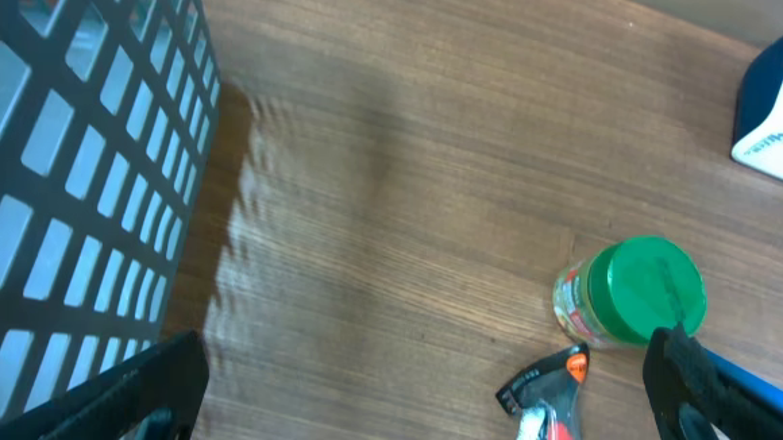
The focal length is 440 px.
Q: fingertip offset to the blue-grey basket at column 107, row 74 in gripper frame? -> 123 millimeters left, 41 millimeters up, 100 millimeters forward.
